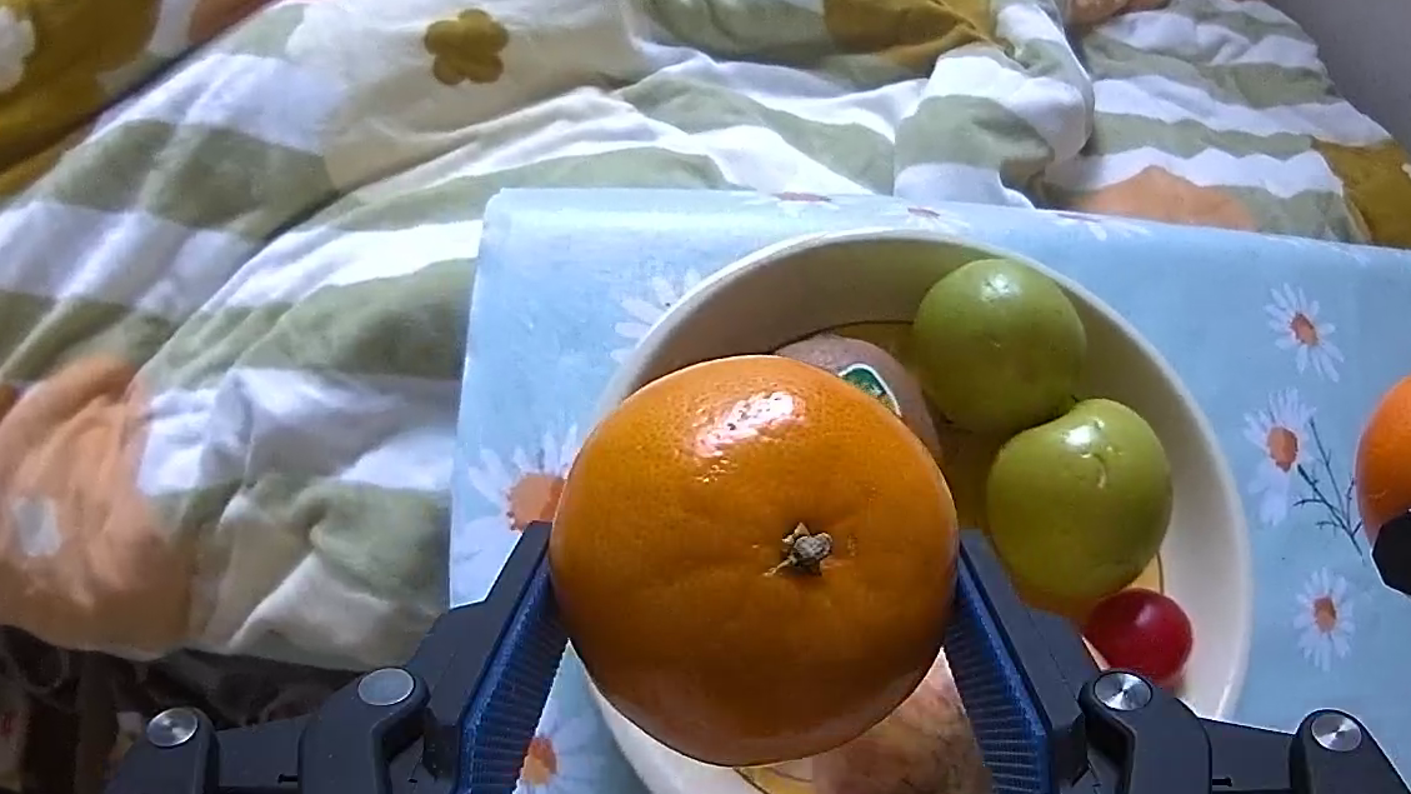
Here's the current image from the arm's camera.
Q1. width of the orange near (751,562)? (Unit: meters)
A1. 0.052 meters.

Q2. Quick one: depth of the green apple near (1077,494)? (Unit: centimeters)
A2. 18.1 centimeters.

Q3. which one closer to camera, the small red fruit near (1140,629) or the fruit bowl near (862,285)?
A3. The small red fruit.

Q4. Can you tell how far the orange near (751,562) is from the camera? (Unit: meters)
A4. 0.083 meters.

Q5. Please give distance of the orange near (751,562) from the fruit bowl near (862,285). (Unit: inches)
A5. 6.6 inches.

